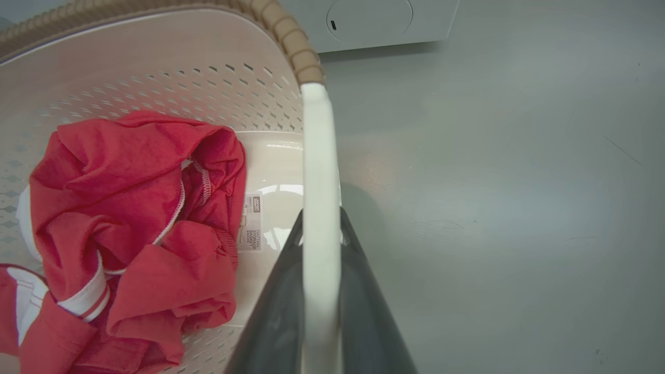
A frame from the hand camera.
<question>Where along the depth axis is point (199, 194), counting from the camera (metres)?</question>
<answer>0.22 m.</answer>
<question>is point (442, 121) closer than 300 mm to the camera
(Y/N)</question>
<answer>Y.</answer>
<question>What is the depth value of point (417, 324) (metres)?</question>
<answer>0.20 m.</answer>
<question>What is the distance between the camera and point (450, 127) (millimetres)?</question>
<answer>215 mm.</answer>
